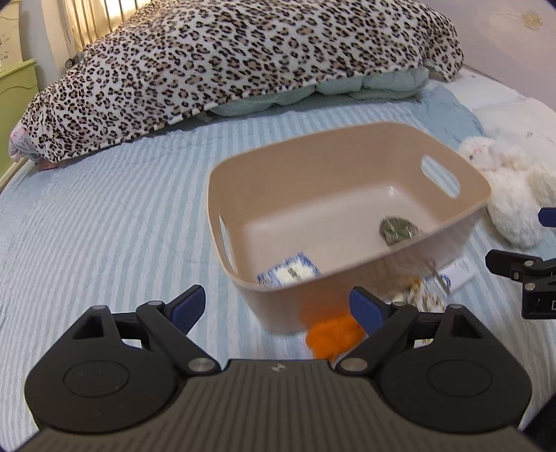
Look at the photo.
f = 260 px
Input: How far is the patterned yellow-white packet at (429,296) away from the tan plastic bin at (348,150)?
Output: Just about 22.6 centimeters.
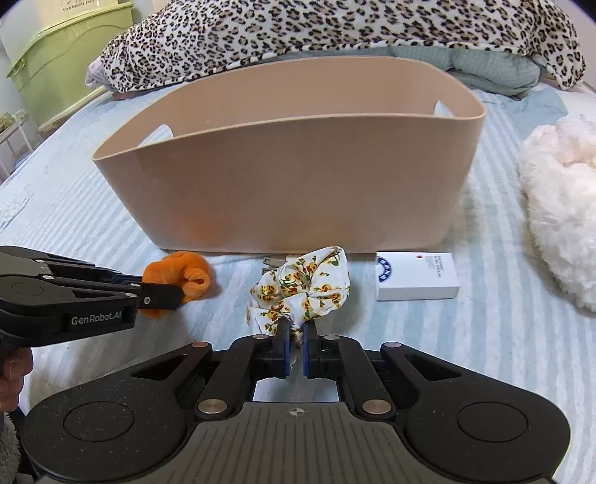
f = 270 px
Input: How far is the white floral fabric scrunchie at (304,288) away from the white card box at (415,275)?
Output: Just about 8.8 centimeters.
